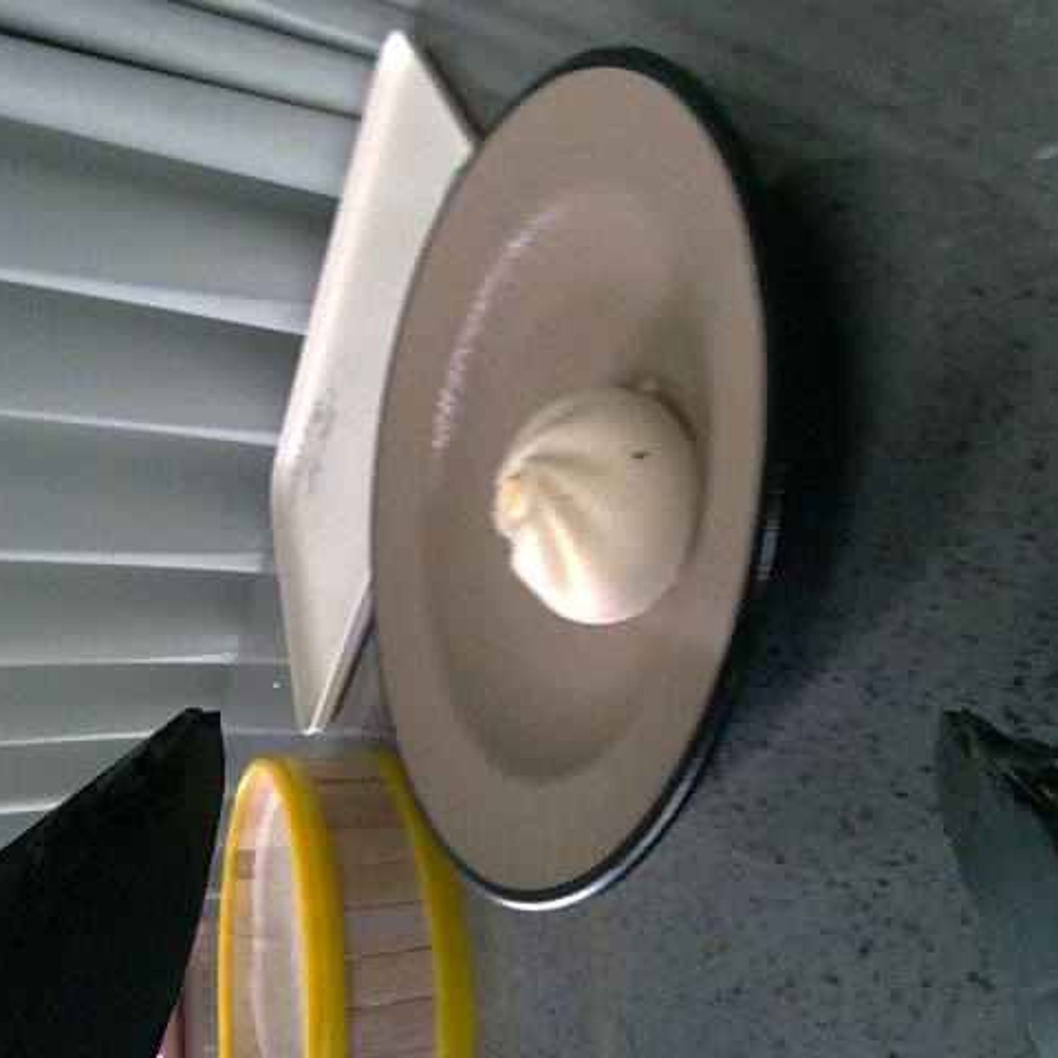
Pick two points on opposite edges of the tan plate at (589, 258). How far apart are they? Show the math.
Real size ≈ 19.8 cm
Opposite edges: (557, 74), (587, 893)
Size in the image = √((587 − 557)² + (893 − 74)²) = 820 px
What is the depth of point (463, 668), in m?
0.30
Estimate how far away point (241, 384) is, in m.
0.71
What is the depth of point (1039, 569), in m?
0.15
